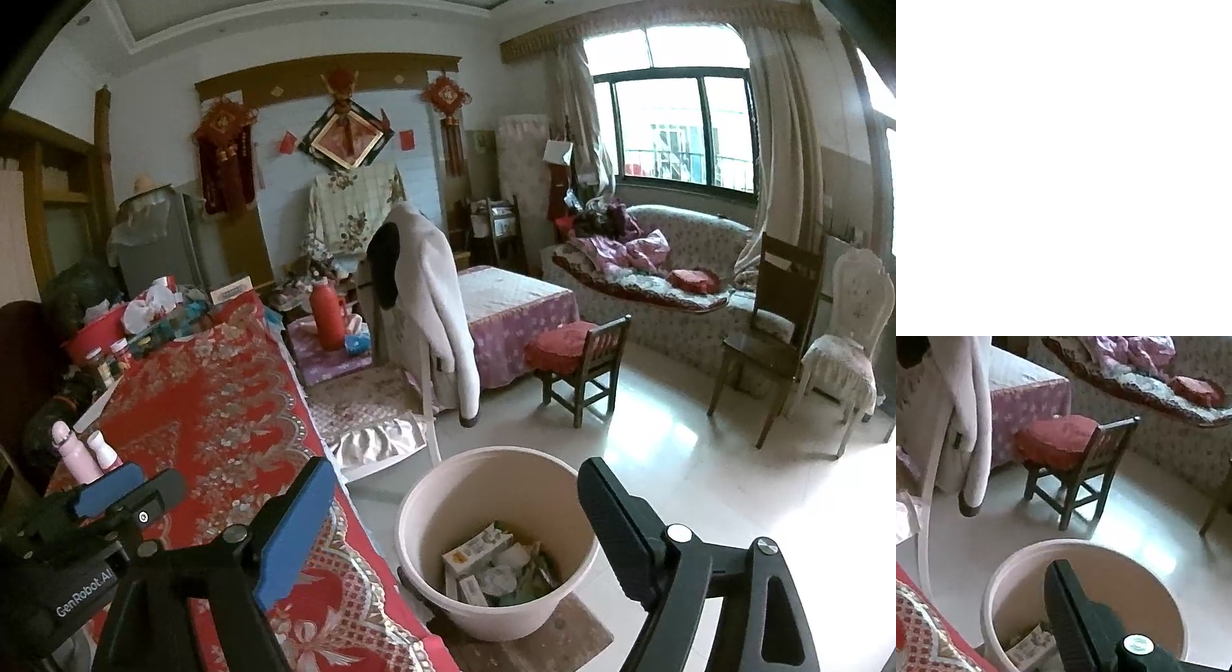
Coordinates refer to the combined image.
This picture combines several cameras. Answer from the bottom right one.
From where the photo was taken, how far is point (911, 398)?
0.907 metres

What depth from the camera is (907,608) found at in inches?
13.79

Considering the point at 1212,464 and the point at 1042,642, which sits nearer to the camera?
the point at 1042,642

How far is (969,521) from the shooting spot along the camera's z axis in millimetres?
1606

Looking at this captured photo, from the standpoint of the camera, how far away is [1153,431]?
7.739 feet

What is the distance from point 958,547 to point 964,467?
0.619 metres

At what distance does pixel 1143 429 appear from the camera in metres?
2.393

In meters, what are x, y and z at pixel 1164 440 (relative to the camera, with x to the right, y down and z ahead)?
(0.617, -0.367, 2.329)

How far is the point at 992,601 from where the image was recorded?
45.0 cm

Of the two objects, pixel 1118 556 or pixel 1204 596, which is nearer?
pixel 1118 556

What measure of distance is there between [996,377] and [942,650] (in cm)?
166.7

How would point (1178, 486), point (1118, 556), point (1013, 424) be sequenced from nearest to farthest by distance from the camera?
point (1118, 556)
point (1013, 424)
point (1178, 486)

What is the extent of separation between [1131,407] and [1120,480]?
501 mm

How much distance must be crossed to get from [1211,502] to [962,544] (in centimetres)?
147.1

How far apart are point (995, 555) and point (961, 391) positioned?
85.5 cm

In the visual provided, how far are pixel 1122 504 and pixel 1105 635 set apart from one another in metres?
1.946

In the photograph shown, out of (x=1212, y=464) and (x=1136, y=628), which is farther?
(x=1212, y=464)

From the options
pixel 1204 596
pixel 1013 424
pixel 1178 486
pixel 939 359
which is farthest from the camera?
pixel 1178 486

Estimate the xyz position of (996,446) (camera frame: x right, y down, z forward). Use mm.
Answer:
(-314, -270, 1843)

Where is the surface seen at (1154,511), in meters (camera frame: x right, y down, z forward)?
(0.473, 0.044, 2.036)

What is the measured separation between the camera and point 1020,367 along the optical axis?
2020 millimetres

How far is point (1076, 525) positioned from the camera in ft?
5.847

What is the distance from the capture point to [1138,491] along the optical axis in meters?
2.160
